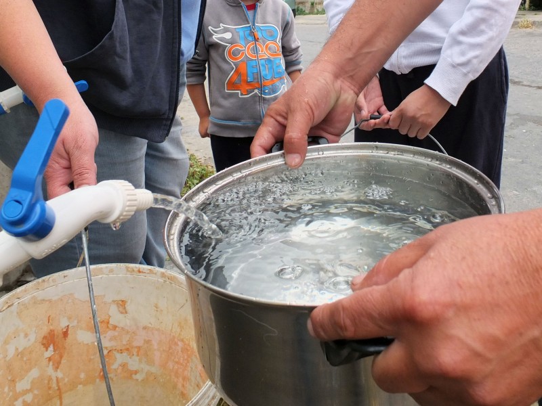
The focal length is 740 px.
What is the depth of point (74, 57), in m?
0.712
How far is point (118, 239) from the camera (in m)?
0.811
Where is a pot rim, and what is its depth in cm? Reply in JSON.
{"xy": [315, 153], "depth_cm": 68.5}
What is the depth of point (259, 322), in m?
0.515
